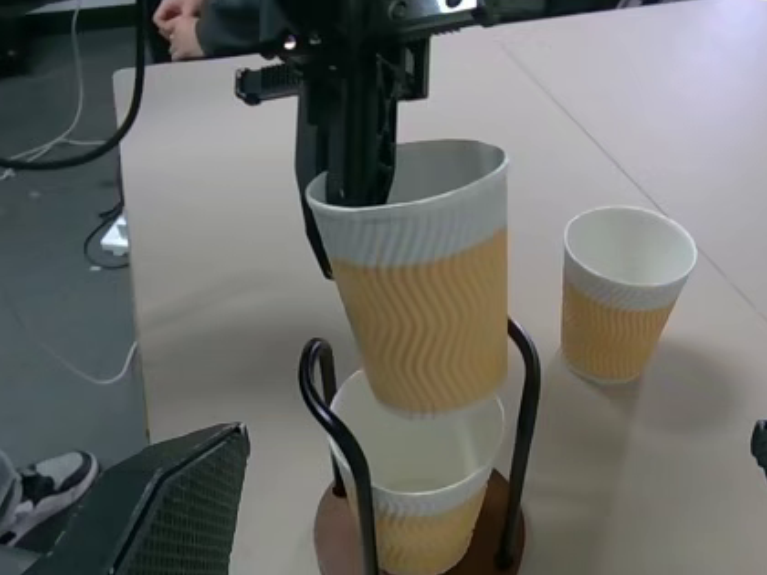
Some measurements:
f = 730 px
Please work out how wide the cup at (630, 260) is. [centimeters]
Roughly 6.1 centimeters
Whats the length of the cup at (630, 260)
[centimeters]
Roughly 10.2 centimeters
